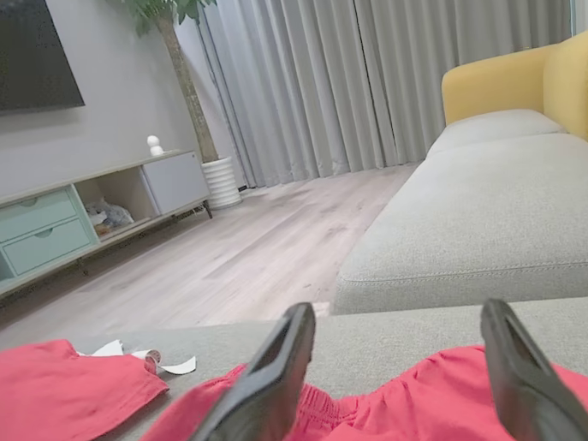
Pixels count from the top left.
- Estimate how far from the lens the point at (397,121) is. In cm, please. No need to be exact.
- About 353 cm
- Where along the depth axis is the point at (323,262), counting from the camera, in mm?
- About 1730 mm
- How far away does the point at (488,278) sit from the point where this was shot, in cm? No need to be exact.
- About 52 cm
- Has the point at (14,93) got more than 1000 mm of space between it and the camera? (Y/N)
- Y
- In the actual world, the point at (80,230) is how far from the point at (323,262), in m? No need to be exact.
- About 1.29 m
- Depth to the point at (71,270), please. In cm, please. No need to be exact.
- About 269 cm
